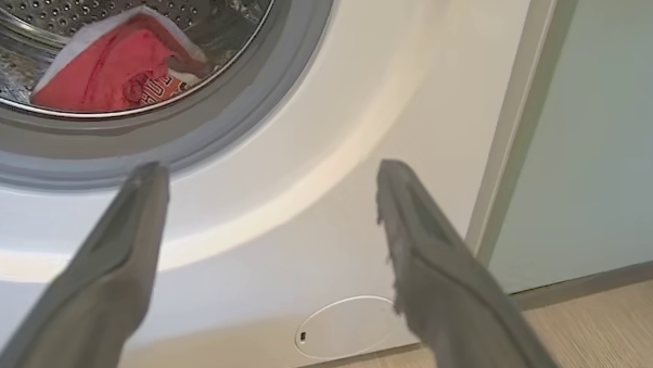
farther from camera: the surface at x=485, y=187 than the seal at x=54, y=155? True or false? true
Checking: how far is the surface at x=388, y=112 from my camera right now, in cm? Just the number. 40.1
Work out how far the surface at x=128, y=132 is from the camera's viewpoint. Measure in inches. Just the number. 16.3
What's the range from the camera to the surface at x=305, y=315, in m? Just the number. 0.550
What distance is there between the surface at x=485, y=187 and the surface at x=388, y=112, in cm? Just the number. 15.6
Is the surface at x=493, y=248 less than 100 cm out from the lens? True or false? true
